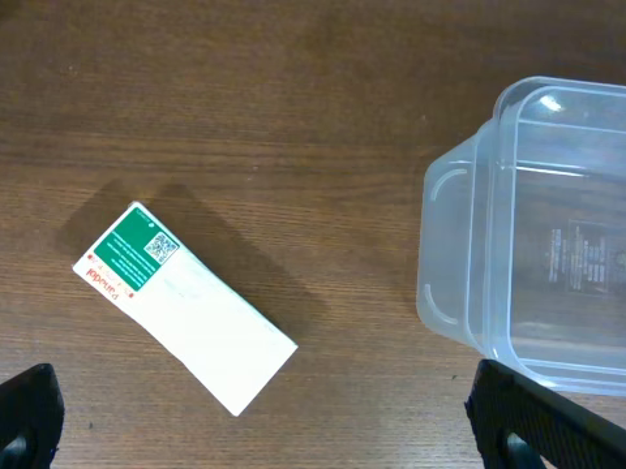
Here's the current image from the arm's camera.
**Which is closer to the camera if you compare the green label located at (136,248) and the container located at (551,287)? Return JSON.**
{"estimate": "green label"}

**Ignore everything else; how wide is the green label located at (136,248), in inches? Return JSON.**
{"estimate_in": 1.3}

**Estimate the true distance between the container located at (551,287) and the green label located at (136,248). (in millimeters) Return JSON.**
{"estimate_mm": 264}

